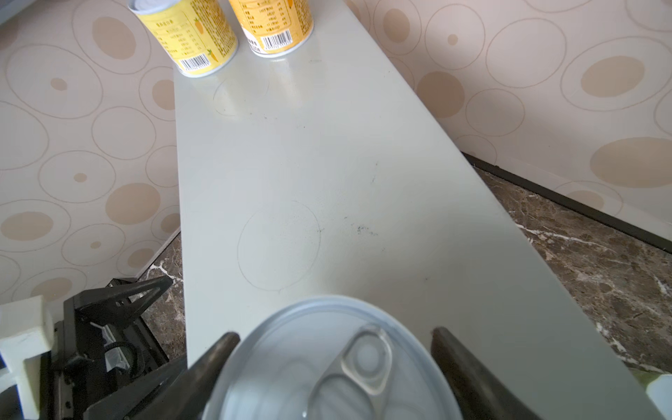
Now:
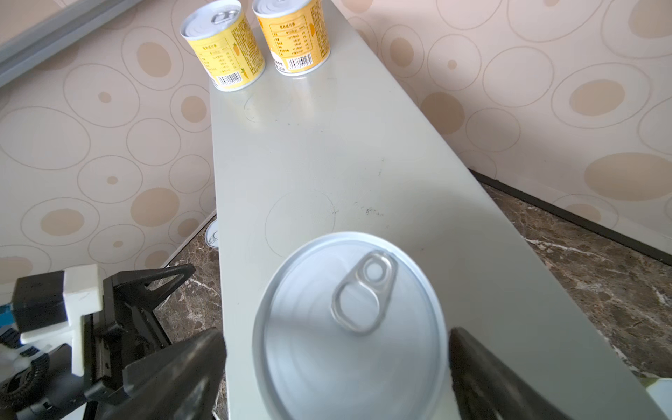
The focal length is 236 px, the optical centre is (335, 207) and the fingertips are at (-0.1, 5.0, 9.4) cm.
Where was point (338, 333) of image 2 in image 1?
out of view
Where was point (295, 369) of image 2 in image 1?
out of view
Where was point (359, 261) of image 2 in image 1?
[347, 340]
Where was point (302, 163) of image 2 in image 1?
[282, 167]
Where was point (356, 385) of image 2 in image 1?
out of view
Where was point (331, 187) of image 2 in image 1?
[316, 198]
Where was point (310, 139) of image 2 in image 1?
[291, 136]
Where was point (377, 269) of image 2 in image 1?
[371, 355]
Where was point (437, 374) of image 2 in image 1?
out of view
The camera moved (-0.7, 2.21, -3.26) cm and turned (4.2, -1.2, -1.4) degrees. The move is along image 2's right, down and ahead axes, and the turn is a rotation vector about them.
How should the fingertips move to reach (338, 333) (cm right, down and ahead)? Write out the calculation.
Same point in image 1: out of view, so can't triangulate
Depth ≈ 9.2 cm
Right of the camera ≈ 0.1 cm
Down from the camera ≈ 4.6 cm
From the fingertips = (right, down, depth) - fingertips = (0.1, 4.6, 9.2) - (-0.1, 5.0, 9.4) = (0.2, -0.4, -0.2) cm
If I closed now, would that point be between the fingertips? yes
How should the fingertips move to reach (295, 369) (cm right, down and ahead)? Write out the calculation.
Same point in image 1: out of view, so can't triangulate
Depth ≈ 8.9 cm
Right of the camera ≈ -1.5 cm
Down from the camera ≈ 5.8 cm
From the fingertips = (right, down, depth) - fingertips = (-1.5, 5.8, 8.9) - (-0.1, 5.0, 9.4) = (-1.4, 0.8, -0.5) cm
If I closed now, would that point be between the fingertips? yes
